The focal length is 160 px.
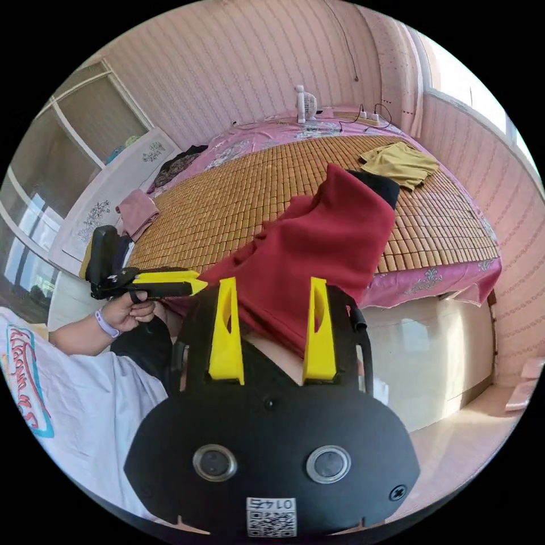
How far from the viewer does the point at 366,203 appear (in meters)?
0.207

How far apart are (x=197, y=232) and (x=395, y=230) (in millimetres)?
594

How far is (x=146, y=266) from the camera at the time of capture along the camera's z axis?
1.725 ft

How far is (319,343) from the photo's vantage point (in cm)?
6.9

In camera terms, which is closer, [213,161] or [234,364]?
[234,364]

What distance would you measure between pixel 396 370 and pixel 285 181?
2.959ft

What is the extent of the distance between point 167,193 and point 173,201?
234 millimetres

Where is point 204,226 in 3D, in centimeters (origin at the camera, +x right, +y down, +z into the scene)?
(-24.2, -17.7, 50.0)

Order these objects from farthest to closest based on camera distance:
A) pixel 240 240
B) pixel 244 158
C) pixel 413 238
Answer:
pixel 244 158 → pixel 240 240 → pixel 413 238

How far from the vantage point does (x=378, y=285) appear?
0.306m

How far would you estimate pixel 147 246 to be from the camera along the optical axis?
593 millimetres

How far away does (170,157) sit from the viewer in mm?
1181

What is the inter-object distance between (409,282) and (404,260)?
56mm

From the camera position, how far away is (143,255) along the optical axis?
22.57 inches

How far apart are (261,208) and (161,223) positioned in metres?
0.551

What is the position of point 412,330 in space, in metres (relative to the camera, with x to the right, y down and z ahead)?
(0.648, 0.244, 0.553)

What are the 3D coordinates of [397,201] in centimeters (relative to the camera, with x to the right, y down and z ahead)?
(33.8, -21.1, 32.8)

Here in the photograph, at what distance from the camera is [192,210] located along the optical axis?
58.5 centimetres

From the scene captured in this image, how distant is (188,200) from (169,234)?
20.7 centimetres

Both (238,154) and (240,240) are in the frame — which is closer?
(240,240)

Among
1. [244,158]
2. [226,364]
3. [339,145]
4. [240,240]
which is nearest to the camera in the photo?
[226,364]

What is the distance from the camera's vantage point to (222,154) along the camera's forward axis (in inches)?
32.44

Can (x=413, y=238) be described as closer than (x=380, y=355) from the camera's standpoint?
Yes
